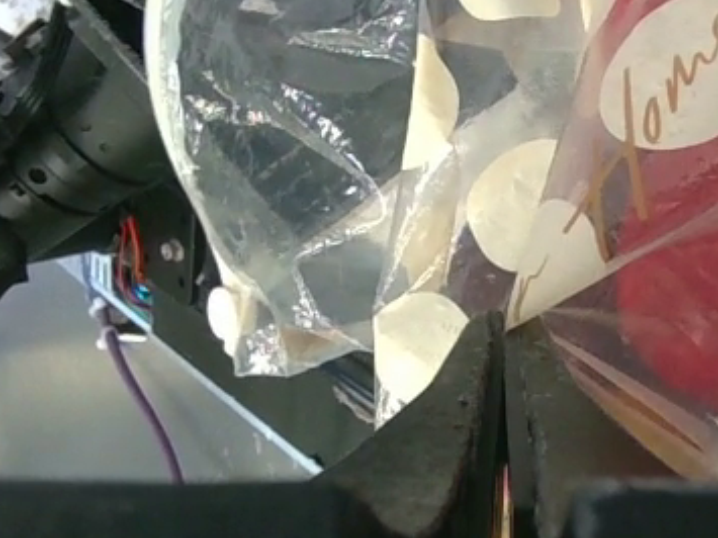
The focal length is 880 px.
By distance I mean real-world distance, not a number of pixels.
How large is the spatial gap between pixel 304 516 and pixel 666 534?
0.54 inches

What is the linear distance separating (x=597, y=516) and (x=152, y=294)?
56.6 cm

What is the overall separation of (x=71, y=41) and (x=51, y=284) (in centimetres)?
45.5

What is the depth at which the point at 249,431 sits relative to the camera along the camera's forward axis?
1.759 feet

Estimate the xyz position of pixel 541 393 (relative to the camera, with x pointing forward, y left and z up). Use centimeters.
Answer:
(10.1, -2.1, -1.5)

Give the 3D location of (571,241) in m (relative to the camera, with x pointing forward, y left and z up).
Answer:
(0.137, -0.034, 0.004)

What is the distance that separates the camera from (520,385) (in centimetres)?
10.6

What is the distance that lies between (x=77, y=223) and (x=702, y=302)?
0.250m

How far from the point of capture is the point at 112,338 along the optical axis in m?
0.643

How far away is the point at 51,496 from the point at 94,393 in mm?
690

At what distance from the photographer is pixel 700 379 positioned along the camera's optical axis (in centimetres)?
13.5

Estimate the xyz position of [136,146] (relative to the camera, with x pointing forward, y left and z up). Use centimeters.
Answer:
(29.9, 7.1, 4.0)

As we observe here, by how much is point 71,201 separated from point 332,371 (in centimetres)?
18.1

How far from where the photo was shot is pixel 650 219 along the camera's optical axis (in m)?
0.134

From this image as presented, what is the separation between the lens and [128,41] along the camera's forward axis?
0.236 metres

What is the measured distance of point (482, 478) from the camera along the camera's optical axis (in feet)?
0.258

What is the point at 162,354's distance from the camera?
59.9 centimetres

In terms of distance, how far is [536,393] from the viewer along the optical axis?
10.1 cm
